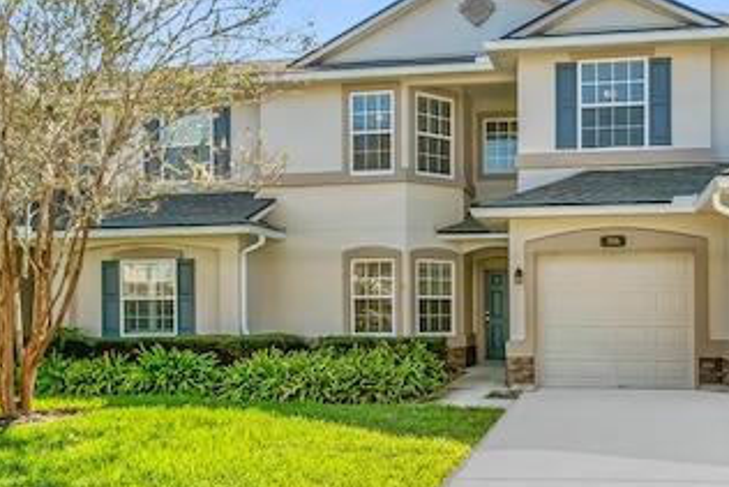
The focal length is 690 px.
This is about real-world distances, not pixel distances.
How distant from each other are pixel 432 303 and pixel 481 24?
5959 millimetres

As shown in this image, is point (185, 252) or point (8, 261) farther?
point (185, 252)

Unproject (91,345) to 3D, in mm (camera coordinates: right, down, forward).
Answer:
(-5089, 2035, 14550)

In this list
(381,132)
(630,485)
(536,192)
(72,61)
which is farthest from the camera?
(381,132)

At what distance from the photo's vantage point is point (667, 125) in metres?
12.1

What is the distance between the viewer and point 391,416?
904cm

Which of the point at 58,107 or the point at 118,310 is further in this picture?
the point at 118,310

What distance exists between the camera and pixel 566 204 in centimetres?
1086

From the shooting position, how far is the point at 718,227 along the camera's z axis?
1030cm

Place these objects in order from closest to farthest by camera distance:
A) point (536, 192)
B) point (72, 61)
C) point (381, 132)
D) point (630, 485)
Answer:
point (630, 485)
point (72, 61)
point (536, 192)
point (381, 132)

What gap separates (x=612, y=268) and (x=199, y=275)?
8.50m

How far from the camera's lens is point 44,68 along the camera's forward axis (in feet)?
29.8

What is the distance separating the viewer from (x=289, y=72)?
15.1 metres

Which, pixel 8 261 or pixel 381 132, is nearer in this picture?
pixel 8 261

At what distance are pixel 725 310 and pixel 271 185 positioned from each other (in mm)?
8747

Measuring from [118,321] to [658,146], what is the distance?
11.5 metres

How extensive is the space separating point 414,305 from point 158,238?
5395 millimetres

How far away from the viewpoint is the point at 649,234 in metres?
10.6

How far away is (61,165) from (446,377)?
6536 millimetres

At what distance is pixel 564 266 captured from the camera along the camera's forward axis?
1114 centimetres

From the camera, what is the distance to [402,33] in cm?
1541

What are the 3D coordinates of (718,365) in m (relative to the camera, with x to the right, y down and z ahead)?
(5.64, 1.92, 10.09)

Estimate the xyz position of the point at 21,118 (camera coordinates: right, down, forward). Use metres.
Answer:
(-3.74, -1.34, 9.04)
